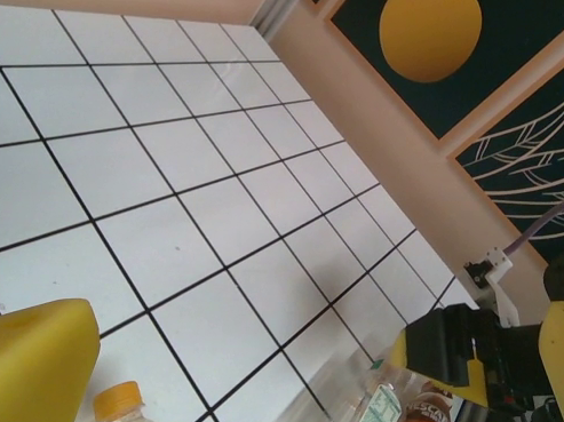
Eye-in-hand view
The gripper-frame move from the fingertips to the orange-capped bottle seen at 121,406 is 130 mm left, 211 mm down and 126 mm forward.
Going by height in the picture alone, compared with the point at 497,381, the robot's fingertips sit higher.
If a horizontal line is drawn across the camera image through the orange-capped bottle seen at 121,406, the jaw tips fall above it.
